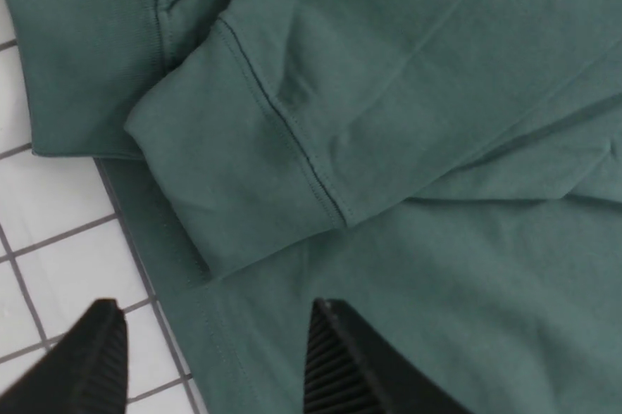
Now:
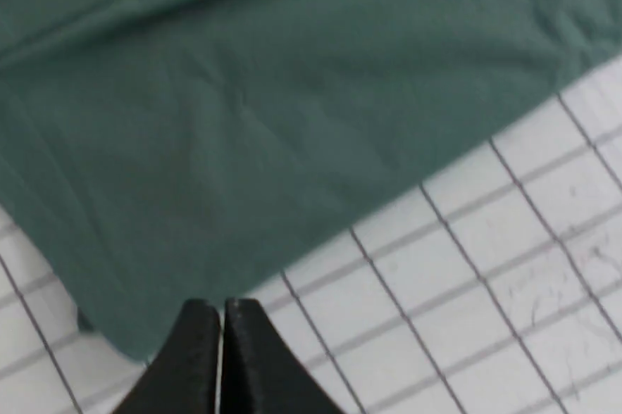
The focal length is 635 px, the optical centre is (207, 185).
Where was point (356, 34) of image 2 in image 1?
out of view
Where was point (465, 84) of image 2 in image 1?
out of view
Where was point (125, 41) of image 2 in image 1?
out of view
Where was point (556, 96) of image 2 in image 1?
out of view
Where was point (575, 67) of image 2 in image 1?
out of view
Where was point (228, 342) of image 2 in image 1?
on the gripper
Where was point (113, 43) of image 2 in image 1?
out of view
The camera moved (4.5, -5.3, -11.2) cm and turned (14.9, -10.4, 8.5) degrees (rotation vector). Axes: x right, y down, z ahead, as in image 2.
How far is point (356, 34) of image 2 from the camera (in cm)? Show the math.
Match in image 1: out of view, so can't triangulate
Depth by eye ~ 37.9 cm
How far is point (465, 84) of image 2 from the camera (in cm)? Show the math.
Match in image 1: out of view, so can't triangulate
Depth by eye ~ 36.8 cm
